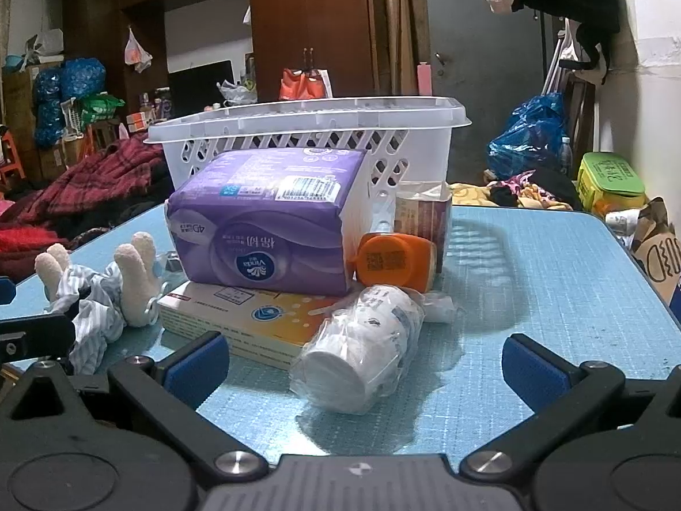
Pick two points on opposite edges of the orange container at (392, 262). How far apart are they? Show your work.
Physical size ≈ 4.9 cm
Edges: (355, 256), (435, 266)
Size in the image = √((435 - 355)² + (266 - 256)²) = 81 px
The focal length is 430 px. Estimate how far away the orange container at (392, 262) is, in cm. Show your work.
Depth = focal length × physical size / size in the image = 430 × 4.9 / 81 = 26.0 cm
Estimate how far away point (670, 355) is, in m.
0.22
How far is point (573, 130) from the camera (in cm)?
160.8
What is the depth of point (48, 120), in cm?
260.0
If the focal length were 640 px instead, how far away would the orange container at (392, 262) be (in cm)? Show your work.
Depth = focal length × physical size / size in the image = 640 × 4.9 / 81 = 38.7 cm
